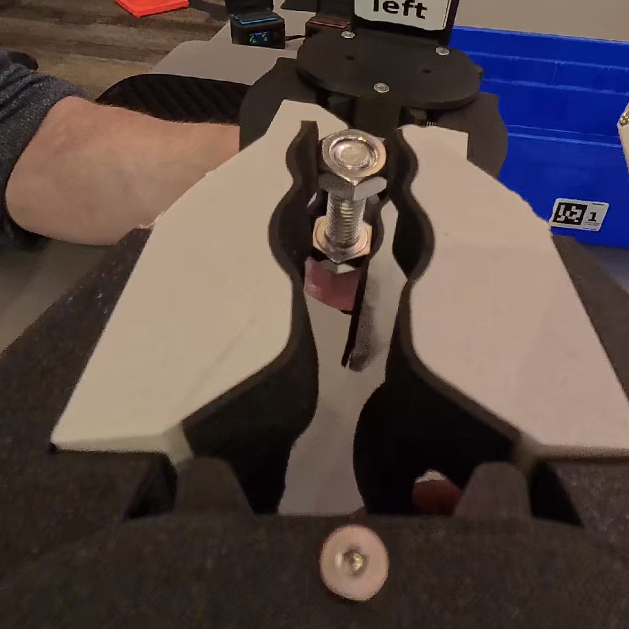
In the actual world, the spot at x=124, y=446 is how far from the spot at x=562, y=412 (centimetres)? Return JSON.
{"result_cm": 5.1}
How far away does the spot at x=212, y=255 sit from the point where this was shot (centimetres)? Return JSON.
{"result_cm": 8.9}
which is nearer, the spot at x=562, y=412 or the spot at x=514, y=119
Return JSON.
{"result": "spot at x=562, y=412"}
Which object, the spot at x=124, y=446 or the spot at x=221, y=190, has more distance to the camera? Return JSON.
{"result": "spot at x=221, y=190"}
I want to know how far the spot at x=598, y=507 is from the camera. I need it in centimetres. Return JSON.
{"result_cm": 6.2}
Give the depth of the spot at x=190, y=349 relative to the camera. I need it in centimetres. Return JSON.
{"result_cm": 7.7}
